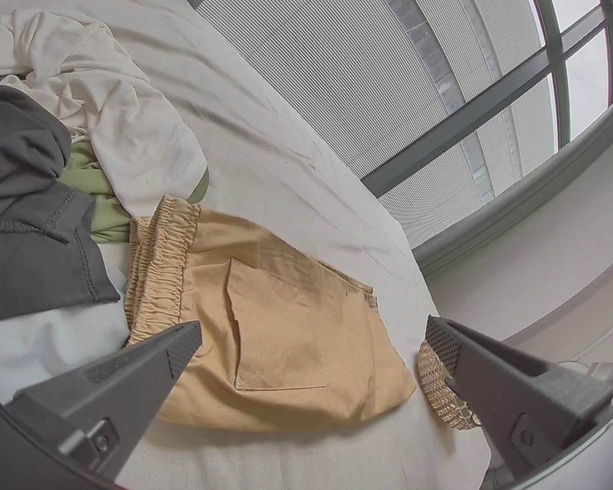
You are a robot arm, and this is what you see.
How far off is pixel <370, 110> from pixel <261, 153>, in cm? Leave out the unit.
94.3
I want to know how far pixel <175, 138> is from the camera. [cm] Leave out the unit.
23.8
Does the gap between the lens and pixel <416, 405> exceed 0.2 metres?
yes
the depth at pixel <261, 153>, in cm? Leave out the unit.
46.1
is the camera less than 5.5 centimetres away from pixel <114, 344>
no
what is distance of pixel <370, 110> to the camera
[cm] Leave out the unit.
111.9
